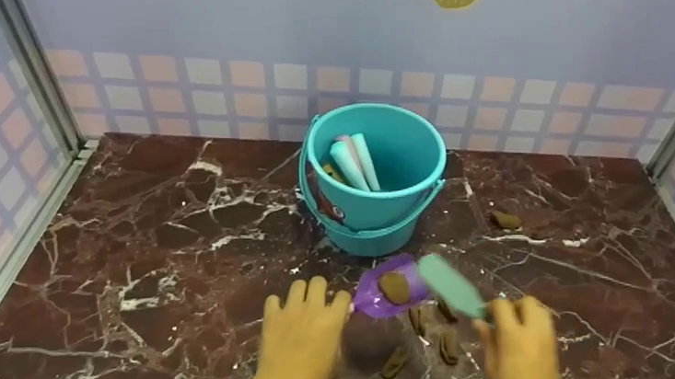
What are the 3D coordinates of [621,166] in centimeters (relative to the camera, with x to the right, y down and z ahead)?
(60.0, -4.8, 96.6)

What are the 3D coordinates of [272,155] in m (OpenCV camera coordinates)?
(-0.126, -0.068, 0.967)

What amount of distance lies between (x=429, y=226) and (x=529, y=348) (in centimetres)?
38.6

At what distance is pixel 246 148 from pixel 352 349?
46.4 centimetres

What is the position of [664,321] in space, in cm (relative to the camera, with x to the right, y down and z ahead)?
(51.4, 20.8, 72.2)

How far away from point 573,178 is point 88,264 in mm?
878

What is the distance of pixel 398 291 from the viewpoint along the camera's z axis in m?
0.622

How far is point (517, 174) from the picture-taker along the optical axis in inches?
37.00

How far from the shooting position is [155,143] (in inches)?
38.62

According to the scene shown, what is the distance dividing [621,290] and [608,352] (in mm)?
124

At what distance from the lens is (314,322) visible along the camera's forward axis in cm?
52.7

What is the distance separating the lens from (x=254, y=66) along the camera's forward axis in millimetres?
880

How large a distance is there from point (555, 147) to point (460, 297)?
0.570m

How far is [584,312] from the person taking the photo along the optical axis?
735 millimetres

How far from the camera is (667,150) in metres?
0.953

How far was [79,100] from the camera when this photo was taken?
0.957 m

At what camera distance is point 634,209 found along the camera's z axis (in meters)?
0.887
